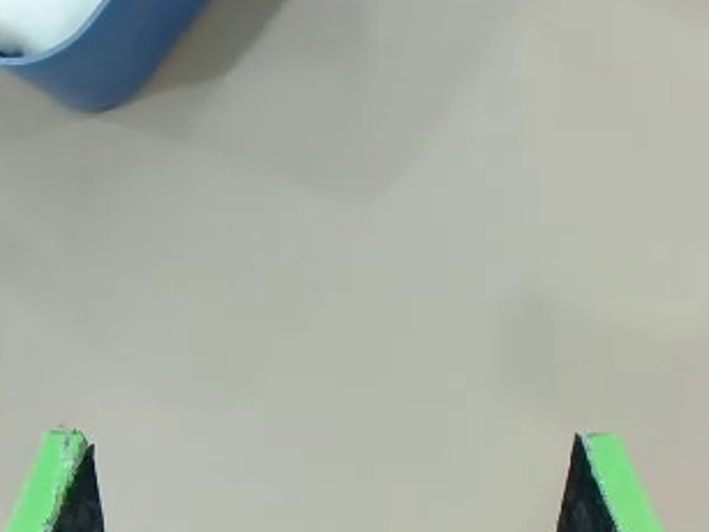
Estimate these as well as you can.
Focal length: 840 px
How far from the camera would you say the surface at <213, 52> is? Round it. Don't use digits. Thirty-nine centimetres
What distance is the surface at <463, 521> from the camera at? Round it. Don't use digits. Thirty-seven centimetres
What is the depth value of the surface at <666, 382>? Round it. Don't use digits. Thirty-eight centimetres
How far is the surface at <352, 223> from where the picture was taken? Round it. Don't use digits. Thirty-nine centimetres
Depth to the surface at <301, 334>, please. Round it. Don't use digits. Thirty-eight centimetres
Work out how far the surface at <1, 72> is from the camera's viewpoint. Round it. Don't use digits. Thirty-nine centimetres
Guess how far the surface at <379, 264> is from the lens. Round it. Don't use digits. Thirty-eight centimetres
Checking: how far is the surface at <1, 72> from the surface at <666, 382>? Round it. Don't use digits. Thirty-six centimetres
